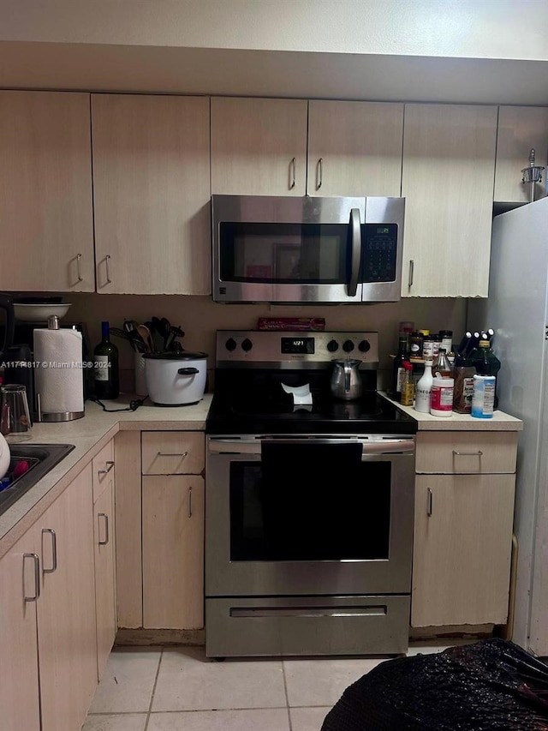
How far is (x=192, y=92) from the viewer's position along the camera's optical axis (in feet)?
6.63

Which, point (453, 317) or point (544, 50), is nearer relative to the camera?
point (544, 50)

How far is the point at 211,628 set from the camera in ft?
6.29

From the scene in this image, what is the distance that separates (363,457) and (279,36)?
146 centimetres

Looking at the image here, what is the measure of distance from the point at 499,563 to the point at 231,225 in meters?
1.68

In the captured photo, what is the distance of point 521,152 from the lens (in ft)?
6.95

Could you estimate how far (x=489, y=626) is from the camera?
2.07 metres

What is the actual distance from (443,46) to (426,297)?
1.00 m

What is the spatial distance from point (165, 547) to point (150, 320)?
3.36 ft

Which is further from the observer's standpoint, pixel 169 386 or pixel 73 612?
pixel 169 386

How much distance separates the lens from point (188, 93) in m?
2.03

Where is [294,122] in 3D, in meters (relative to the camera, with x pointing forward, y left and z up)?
(2.06, -0.08, 0.98)

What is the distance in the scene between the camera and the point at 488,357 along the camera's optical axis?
2.12 m

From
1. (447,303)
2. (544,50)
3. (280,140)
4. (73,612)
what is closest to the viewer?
(73,612)

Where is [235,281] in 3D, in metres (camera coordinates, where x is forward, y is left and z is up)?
(2.04, 0.16, 0.33)

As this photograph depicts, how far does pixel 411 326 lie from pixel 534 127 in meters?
0.95

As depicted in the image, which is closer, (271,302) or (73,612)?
(73,612)

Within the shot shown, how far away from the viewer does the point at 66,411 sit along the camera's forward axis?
1858 millimetres

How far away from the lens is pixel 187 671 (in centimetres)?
189

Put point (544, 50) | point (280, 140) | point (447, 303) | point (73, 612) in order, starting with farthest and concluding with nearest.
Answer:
point (447, 303), point (280, 140), point (544, 50), point (73, 612)

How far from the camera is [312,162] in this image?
6.84ft

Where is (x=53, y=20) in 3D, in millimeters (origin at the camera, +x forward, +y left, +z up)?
(1647, 710, 1109)

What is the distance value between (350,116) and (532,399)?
1.32 meters
